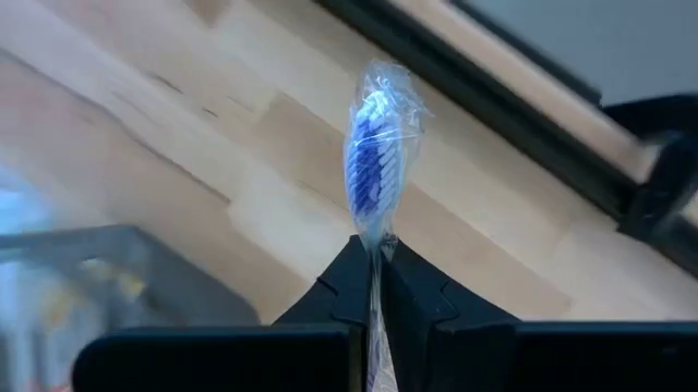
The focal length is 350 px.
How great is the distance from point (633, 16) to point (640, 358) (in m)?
0.249

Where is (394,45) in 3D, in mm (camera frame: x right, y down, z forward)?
(26, -82, 196)

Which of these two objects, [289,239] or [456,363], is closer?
[456,363]

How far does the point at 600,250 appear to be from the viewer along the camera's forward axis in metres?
0.211

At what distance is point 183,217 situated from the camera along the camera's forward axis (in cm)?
22.4

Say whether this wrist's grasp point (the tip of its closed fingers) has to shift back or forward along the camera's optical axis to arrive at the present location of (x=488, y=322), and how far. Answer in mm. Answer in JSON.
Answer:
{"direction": "back", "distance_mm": 52}

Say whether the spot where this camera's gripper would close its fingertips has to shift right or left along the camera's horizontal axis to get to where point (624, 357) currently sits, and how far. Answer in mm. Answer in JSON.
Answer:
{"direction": "right", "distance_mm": 18}

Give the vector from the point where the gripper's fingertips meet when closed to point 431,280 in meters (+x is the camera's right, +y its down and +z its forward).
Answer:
(0.007, 0.000, -0.035)

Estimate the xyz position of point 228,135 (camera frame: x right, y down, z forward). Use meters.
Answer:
(-0.072, -0.035, 0.218)

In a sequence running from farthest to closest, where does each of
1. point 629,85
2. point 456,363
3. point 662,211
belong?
point 629,85 → point 662,211 → point 456,363

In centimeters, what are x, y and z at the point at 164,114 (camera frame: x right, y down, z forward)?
(-11.3, -4.8, 21.9)

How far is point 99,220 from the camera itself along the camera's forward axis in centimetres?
22.8

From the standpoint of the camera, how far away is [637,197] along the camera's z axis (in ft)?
0.613

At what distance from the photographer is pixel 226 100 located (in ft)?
0.707

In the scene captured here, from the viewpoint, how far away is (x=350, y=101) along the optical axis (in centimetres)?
21.1

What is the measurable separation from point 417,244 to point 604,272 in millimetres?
114

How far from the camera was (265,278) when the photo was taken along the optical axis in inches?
8.86

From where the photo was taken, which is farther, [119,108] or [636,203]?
[119,108]

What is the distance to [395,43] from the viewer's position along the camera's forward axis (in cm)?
19.5

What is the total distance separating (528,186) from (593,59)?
8.5 cm

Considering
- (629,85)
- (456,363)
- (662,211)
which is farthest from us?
(629,85)

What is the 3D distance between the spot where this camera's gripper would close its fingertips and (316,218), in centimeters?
11.4

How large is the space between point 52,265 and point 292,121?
0.448 feet

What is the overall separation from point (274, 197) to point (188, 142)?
6.4 centimetres

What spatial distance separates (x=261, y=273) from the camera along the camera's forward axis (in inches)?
8.85

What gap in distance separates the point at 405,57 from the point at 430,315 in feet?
0.556
